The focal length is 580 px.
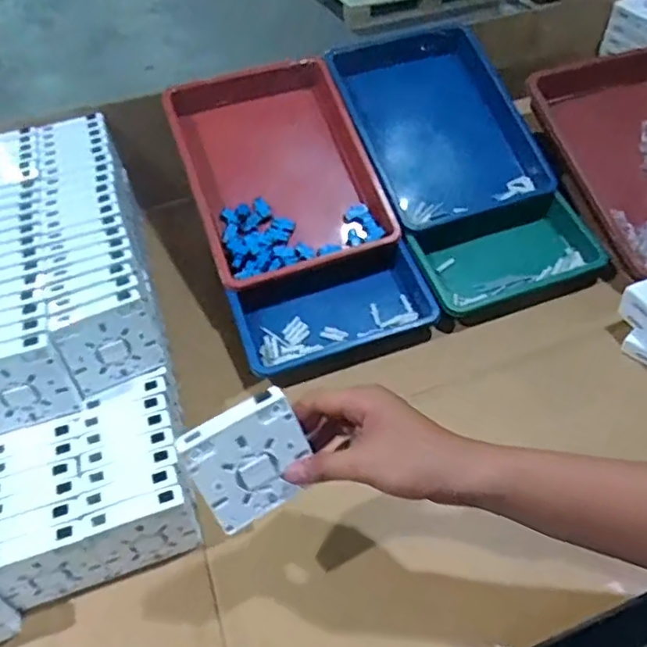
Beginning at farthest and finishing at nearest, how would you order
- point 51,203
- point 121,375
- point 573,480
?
point 51,203
point 121,375
point 573,480

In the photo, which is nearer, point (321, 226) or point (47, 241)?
point (47, 241)

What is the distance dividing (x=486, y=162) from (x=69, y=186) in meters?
0.558

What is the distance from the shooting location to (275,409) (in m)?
0.426

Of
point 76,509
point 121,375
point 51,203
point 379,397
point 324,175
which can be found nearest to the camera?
point 379,397

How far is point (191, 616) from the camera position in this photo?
51.5 cm

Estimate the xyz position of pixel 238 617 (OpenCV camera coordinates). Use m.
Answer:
(-0.075, 0.260, 0.511)

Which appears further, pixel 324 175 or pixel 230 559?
pixel 324 175

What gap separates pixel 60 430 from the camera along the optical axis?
55.2 cm

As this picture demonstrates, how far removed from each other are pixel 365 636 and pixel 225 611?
0.126 m

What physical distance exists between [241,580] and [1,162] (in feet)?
1.862

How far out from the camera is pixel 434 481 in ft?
1.307

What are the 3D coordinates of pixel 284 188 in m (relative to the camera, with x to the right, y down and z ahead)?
(-0.055, -0.193, 0.825)

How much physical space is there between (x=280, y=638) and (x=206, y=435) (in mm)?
214

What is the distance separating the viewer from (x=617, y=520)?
38.3cm

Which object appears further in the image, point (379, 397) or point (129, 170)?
point (129, 170)

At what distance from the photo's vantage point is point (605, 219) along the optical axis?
0.780 m

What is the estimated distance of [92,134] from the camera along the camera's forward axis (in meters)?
0.739

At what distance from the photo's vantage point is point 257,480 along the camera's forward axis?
17.32 inches

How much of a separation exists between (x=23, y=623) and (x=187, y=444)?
27.3 cm

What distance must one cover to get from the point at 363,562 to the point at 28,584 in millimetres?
296

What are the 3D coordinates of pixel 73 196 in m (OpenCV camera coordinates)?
(-0.286, -0.145, 0.661)

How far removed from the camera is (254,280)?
27.77 inches
